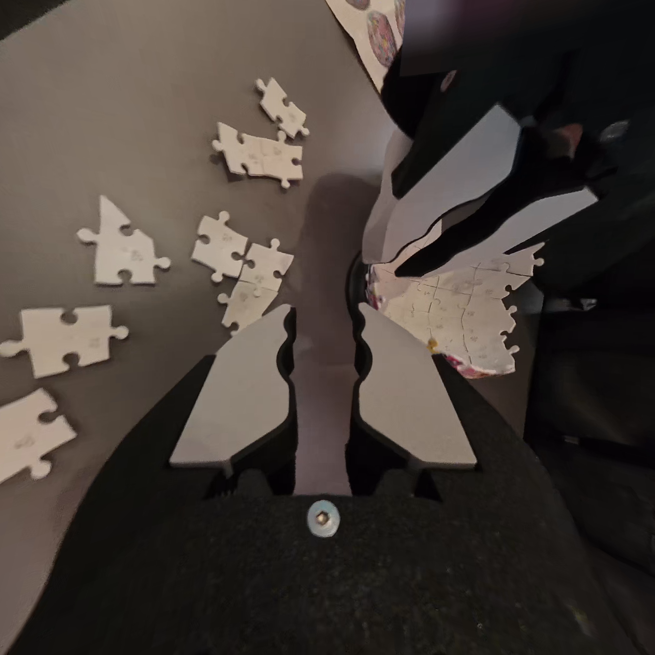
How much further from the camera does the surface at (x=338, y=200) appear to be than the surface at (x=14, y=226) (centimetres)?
10.5 cm
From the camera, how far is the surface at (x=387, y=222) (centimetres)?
12.2 cm
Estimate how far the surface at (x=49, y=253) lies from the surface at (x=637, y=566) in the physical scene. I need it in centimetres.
51.1 cm
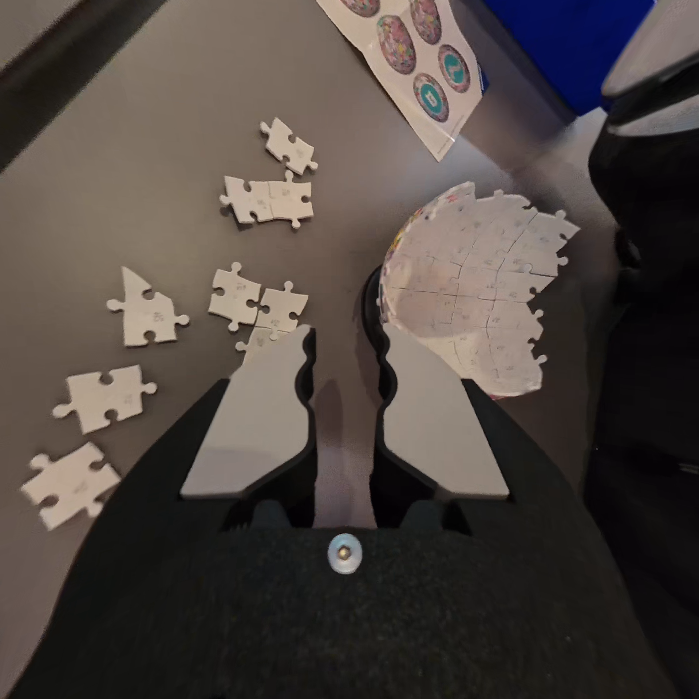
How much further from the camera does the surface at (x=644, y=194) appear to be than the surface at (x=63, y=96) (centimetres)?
15.7 cm
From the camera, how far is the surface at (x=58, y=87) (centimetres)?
14.6 cm
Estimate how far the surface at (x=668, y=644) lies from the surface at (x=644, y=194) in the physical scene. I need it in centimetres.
42.4 cm
